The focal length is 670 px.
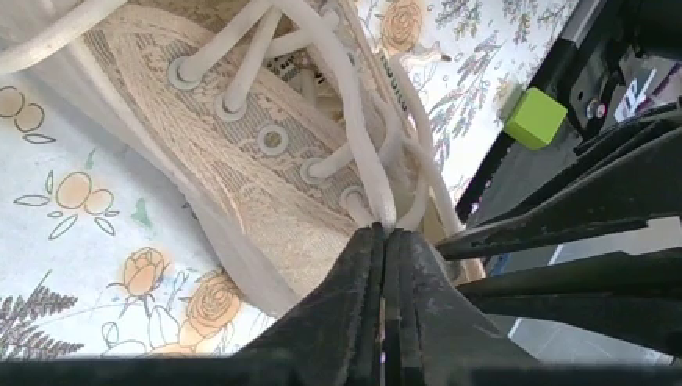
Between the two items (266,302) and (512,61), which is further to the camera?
(512,61)

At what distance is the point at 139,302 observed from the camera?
0.864ft

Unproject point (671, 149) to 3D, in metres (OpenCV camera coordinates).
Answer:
(0.072, -0.009, 0.140)

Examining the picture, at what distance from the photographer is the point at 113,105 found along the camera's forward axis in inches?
7.21

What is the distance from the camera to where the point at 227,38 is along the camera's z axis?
6.99 inches

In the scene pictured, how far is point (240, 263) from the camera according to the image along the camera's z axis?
26.3 centimetres

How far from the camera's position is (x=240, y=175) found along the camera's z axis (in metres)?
0.198

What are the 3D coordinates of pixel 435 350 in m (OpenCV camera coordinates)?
(0.012, 0.019, 0.081)

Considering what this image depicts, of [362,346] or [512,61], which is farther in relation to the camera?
[512,61]

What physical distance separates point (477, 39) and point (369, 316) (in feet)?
0.916

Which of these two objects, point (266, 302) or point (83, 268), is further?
point (266, 302)

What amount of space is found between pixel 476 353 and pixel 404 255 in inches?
1.71

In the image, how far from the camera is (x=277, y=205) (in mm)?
204

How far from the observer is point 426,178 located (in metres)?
0.210

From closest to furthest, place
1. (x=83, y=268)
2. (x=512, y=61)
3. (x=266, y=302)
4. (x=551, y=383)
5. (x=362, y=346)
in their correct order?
(x=551, y=383), (x=362, y=346), (x=83, y=268), (x=266, y=302), (x=512, y=61)

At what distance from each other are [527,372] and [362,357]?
0.161ft

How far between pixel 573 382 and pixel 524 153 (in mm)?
396

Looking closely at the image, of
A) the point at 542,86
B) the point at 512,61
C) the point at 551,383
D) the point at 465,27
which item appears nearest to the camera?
the point at 551,383

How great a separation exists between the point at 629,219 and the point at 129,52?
0.424ft

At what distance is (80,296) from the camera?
246mm

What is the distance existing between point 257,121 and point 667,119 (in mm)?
113

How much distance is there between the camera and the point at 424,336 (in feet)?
0.282

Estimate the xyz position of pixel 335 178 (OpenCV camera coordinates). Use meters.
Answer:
(-0.001, -0.004, 0.202)
